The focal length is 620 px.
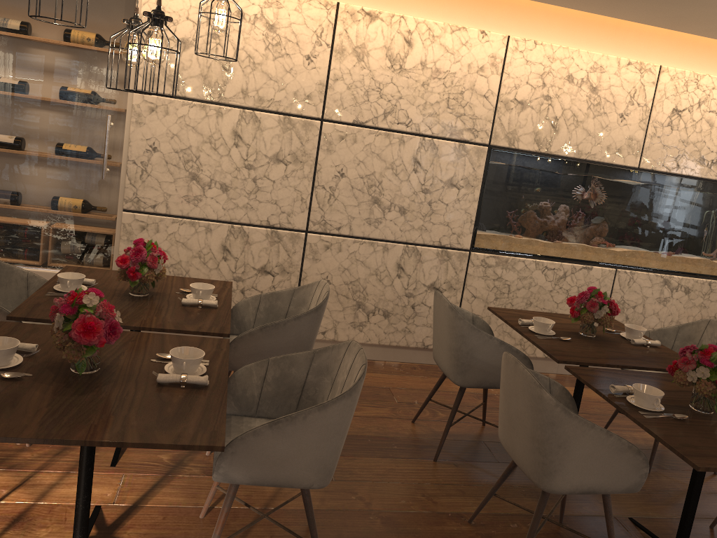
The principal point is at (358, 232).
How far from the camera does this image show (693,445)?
227 cm

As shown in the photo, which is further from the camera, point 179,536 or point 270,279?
point 270,279

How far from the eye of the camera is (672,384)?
292 cm

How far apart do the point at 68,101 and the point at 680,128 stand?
14.6 feet

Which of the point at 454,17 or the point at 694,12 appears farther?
the point at 454,17

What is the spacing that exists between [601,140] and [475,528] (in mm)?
3082

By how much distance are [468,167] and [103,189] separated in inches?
100

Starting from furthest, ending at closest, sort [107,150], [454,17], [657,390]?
1. [454,17]
2. [107,150]
3. [657,390]

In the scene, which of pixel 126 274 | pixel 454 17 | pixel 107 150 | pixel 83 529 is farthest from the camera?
pixel 454 17

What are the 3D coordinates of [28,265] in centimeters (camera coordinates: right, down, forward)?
(-220, 22, 414)

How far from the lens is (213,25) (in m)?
2.54

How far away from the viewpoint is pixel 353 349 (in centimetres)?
238

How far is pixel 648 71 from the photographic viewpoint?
4.67m

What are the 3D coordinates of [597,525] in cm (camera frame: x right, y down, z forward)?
(114, 139, 295)

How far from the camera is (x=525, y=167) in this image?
464 centimetres

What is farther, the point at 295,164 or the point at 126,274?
the point at 295,164

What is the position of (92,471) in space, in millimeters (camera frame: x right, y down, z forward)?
(-930, 831, 2164)

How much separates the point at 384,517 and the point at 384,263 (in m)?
2.07

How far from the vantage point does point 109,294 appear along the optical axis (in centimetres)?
300

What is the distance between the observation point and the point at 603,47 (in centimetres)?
460

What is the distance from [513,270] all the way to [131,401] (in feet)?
11.1

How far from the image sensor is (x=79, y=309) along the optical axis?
2.04 metres

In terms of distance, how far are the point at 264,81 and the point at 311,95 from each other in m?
0.33
